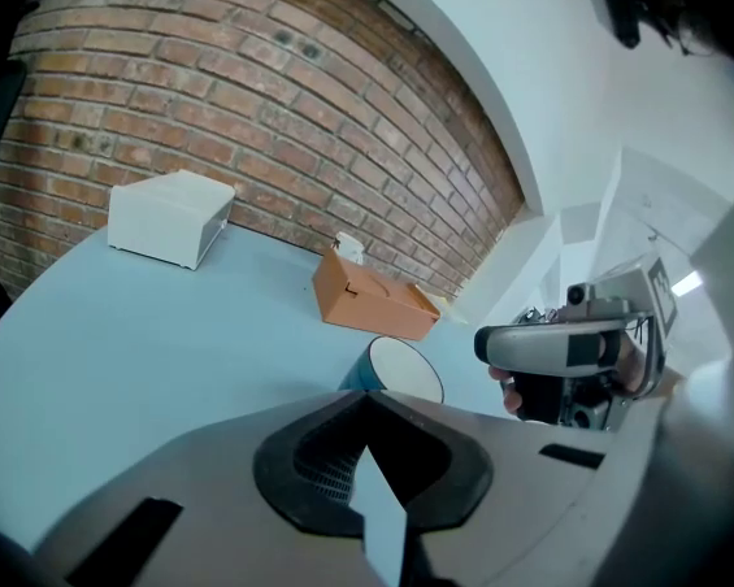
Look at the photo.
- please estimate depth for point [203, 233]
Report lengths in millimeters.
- 208 mm
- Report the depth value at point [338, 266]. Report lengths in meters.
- 0.31 m
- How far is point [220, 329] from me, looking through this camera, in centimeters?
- 18 cm
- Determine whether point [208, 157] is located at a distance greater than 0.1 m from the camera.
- yes
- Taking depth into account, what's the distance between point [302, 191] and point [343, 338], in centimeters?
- 37 cm
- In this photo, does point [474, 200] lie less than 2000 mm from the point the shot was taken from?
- yes
